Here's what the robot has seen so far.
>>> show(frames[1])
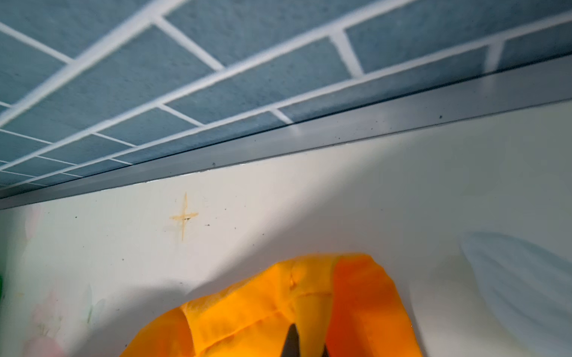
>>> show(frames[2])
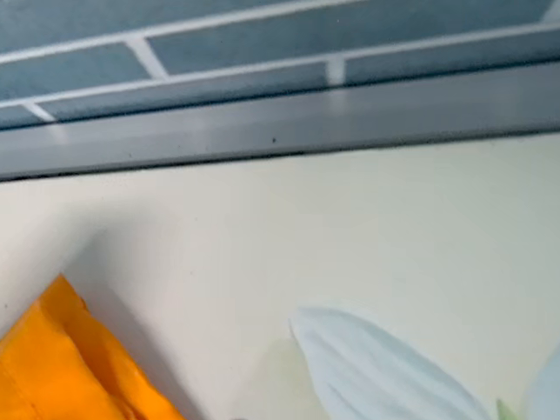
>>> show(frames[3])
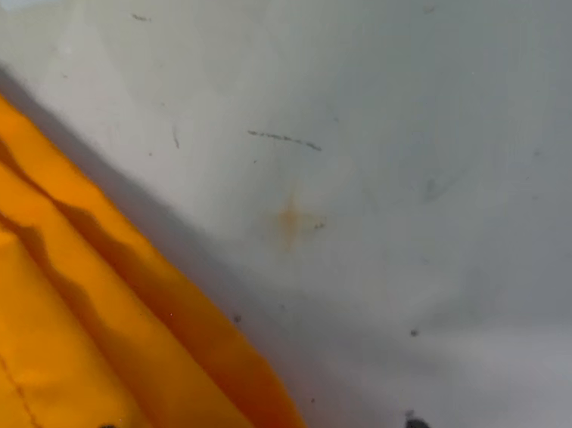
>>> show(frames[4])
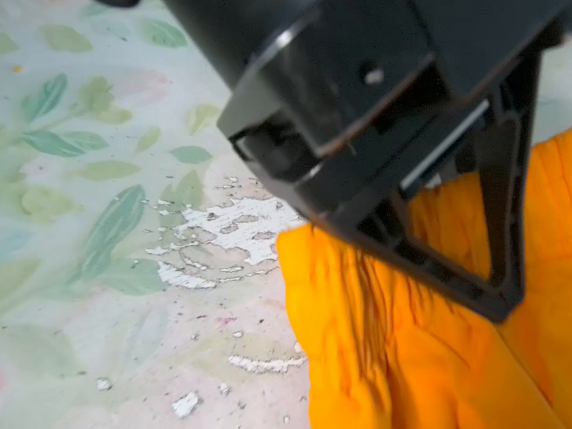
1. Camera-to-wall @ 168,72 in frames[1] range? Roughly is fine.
approx. 141 mm
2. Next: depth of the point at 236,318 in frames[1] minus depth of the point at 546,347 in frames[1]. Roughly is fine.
approx. 58 mm
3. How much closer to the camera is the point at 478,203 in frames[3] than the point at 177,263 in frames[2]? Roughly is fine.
98 mm
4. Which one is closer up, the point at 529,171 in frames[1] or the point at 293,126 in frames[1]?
the point at 529,171 in frames[1]
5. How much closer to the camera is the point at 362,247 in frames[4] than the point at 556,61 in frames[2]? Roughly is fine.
134 mm
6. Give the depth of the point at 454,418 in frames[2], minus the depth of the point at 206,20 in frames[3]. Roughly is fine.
86 mm
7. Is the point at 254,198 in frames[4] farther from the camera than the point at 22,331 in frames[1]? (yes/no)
no
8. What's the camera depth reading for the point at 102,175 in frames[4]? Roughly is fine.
approx. 260 mm
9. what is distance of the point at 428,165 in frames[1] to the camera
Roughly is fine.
approx. 125 mm
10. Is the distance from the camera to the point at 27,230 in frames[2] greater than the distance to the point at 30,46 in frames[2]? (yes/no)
yes
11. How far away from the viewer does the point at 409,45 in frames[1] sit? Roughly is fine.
approx. 113 mm
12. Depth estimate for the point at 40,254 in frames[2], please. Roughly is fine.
approx. 225 mm
